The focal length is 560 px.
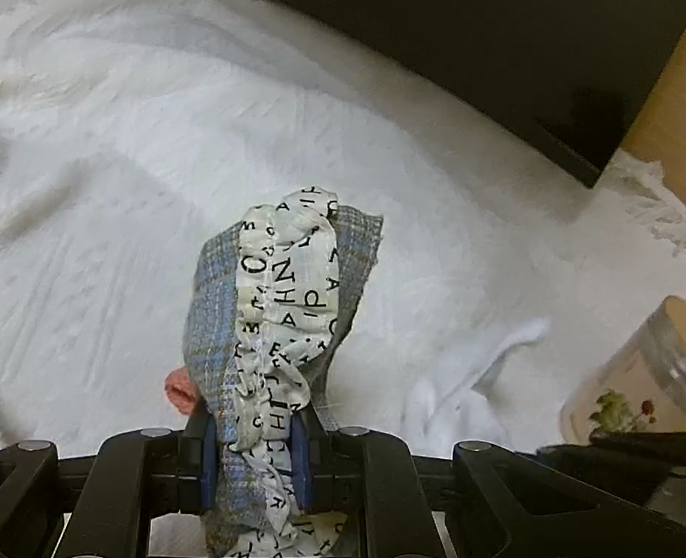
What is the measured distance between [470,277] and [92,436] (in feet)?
0.841

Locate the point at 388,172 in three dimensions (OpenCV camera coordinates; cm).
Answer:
(3.2, -7.2, 37.6)

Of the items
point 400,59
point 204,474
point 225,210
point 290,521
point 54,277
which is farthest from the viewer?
point 400,59

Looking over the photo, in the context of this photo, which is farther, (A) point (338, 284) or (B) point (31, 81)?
(B) point (31, 81)

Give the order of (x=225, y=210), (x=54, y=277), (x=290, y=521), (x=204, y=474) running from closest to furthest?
1. (x=204, y=474)
2. (x=290, y=521)
3. (x=54, y=277)
4. (x=225, y=210)

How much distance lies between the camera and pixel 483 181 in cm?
47.6

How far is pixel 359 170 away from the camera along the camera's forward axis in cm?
36.6

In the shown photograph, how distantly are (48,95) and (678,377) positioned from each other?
427 millimetres

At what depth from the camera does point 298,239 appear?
131mm

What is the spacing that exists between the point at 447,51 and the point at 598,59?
12.9 centimetres

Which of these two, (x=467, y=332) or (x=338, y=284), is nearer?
(x=338, y=284)

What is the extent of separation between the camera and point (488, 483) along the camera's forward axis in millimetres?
85

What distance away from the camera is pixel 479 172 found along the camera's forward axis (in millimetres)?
476

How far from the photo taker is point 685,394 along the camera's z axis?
10.34 inches

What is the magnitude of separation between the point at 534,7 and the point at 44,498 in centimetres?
45.8

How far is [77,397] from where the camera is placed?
0.642 feet

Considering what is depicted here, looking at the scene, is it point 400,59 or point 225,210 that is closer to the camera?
point 225,210

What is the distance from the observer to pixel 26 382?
0.189 m

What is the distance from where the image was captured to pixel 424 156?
413 mm

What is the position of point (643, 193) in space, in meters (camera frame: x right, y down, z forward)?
(0.287, -0.079, 0.470)

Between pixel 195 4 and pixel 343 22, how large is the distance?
0.448ft

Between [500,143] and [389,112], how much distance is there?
4.10 inches

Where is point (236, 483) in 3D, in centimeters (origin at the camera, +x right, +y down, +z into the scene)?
(-2.3, 4.5, 11.6)
